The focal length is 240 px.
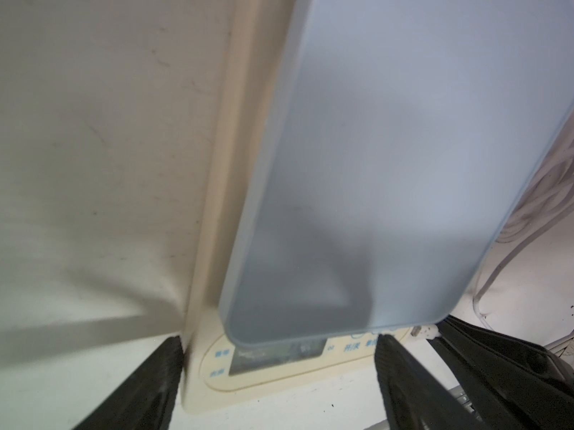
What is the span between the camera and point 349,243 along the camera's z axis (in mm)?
84

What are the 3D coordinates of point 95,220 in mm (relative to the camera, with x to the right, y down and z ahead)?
(-59, 2, 73)

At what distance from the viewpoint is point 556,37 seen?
0.078 m

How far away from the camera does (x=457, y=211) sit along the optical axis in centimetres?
9.4

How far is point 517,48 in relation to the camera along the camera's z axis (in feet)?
0.244

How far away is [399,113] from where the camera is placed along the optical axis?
0.226 feet

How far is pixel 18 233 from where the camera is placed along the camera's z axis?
2.61 inches

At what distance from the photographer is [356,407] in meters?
0.215

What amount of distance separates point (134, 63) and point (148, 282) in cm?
6.8

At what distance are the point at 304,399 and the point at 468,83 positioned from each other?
18.8 centimetres

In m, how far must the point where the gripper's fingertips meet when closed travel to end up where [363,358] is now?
0.068

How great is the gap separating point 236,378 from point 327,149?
9.8 centimetres

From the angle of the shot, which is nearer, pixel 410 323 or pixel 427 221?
pixel 427 221

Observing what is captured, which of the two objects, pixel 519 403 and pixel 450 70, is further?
pixel 519 403

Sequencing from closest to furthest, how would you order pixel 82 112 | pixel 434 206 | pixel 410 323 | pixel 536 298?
pixel 82 112
pixel 434 206
pixel 410 323
pixel 536 298

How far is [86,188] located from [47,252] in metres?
0.023

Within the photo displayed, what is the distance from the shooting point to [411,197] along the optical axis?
0.274 feet

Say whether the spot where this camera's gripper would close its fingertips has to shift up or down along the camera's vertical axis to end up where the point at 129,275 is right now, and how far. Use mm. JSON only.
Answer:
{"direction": "up", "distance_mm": 29}

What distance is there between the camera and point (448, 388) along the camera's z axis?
0.311m

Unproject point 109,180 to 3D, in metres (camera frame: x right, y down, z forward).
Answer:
(-0.053, -0.010, 0.070)

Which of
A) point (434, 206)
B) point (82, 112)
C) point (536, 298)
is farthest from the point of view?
point (536, 298)

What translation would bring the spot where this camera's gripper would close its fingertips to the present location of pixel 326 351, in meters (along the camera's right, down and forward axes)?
(0.022, 0.014, 0.026)

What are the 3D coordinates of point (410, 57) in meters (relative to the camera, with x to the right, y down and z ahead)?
(0.032, -0.039, 0.063)

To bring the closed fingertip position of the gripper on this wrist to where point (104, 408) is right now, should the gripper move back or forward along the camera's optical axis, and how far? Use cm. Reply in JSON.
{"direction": "back", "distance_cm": 3.4}

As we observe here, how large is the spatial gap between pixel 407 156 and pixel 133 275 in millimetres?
100

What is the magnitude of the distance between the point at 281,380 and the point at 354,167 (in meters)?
0.101

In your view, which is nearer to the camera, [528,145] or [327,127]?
[327,127]
